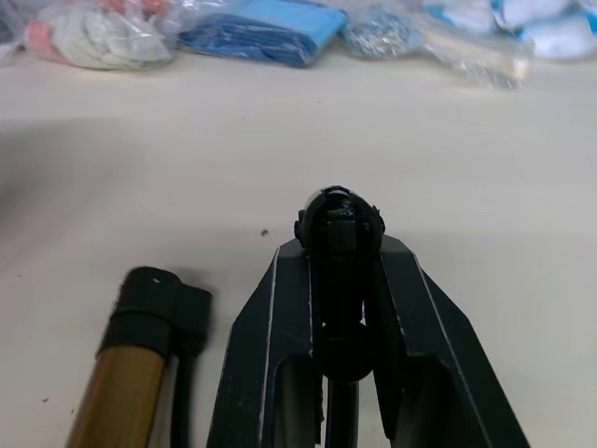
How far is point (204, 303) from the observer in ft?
0.662

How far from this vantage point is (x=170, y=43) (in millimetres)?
458

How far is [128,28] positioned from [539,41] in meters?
0.485

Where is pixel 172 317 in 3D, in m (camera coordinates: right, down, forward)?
(-0.065, 0.050, 0.184)

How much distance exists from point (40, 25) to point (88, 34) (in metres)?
0.093

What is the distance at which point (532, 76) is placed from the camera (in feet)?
1.353

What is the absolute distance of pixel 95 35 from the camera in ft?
1.493

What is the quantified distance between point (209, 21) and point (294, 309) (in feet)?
1.599

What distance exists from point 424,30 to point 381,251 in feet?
1.503

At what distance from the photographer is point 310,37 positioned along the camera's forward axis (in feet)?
1.347

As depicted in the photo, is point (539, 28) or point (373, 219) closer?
point (373, 219)

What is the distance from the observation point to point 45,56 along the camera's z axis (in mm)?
495

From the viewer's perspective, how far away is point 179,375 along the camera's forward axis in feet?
0.598

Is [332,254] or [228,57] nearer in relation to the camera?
[332,254]

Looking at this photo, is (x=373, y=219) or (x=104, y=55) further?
(x=104, y=55)

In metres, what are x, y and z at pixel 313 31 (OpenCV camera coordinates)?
(0.017, -0.217, 0.416)

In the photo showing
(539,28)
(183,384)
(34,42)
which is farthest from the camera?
(34,42)

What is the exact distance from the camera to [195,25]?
46.4cm

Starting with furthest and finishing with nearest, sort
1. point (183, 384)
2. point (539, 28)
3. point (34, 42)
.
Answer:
point (34, 42)
point (539, 28)
point (183, 384)

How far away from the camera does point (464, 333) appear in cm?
6.3

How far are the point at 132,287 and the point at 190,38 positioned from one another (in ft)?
1.282

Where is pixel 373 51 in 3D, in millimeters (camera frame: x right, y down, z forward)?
(90, -205, 442)
